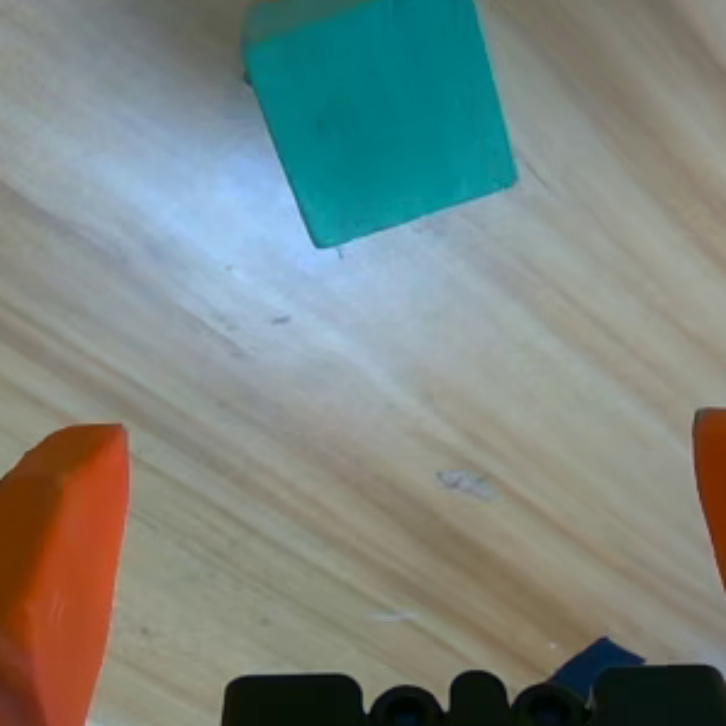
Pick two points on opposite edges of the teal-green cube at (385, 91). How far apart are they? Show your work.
Physical size ~ 4.0 cm
Edges: (269, 132), (488, 56)
Size in pixels = sqrt((488 - 269)**2 + (132 - 56)**2) = 232 px
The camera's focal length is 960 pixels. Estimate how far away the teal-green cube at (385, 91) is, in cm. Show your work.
Depth = focal length * physical size / size in pixels = 960 * 4.0 / 232 = 16.6 cm
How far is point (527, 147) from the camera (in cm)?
21.6
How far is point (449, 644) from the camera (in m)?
0.299
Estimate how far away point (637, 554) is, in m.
0.283
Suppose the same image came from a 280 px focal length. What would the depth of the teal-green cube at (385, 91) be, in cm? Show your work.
Depth = focal length * physical size / size in pixels = 280 * 4.0 / 232 = 4.8 cm
